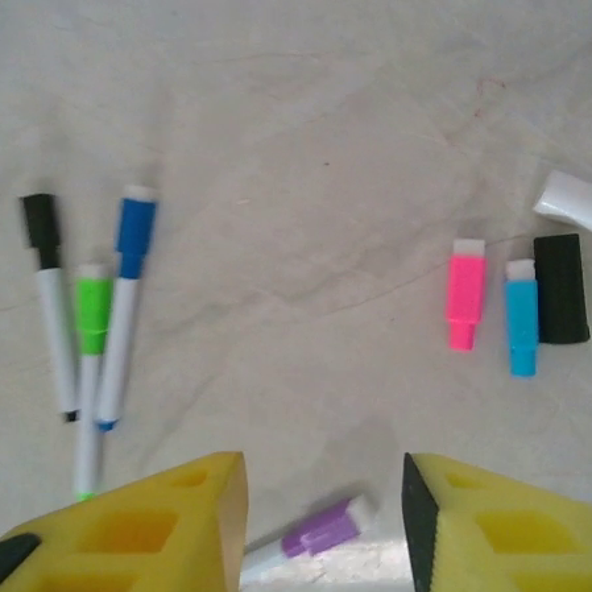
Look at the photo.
> Not the length, the width: how wide is the black cap near (561, 286)? Answer in millimeters.
About 15 mm across.
> What's the straight distance from the purple-capped pen near (318, 534) over to the blue-capped pen near (128, 297)? Answer in millimeters.
Roughly 130 mm.
> For my lab report, what is the width of the pink cap near (466, 294)? Answer in millimeters.
13 mm or so.
> how long the black cap near (561, 286) is? Answer in millimeters.
It comes to about 38 mm.
> What is the distance between the green-capped pen near (91, 363) and the black-capped pen near (45, 297), measured point to point? Answer in millimeters.
The distance is about 38 mm.
> What is the direct line distance between the black cap near (561, 286) and the pink cap near (466, 294)? Answer in millimeters.
32 mm or so.
> Tell me how far into the scene the pink cap near (466, 294) sits, measured from the camera. Answer in millimeters.
That's 187 mm.
